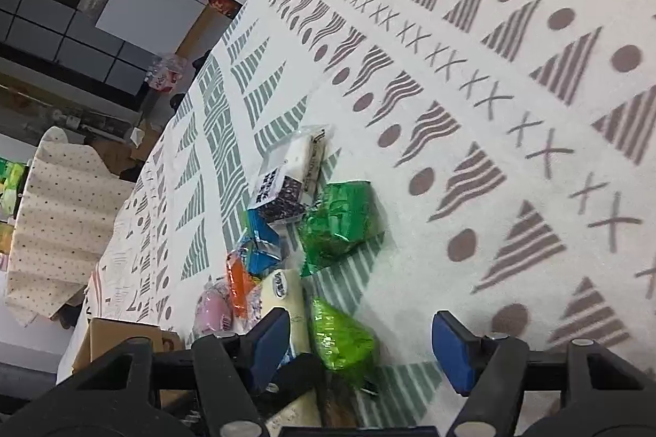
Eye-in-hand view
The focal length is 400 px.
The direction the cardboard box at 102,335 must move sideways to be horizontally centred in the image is right.
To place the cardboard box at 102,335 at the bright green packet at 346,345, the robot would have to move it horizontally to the right in the image.
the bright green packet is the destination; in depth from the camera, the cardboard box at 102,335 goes closer
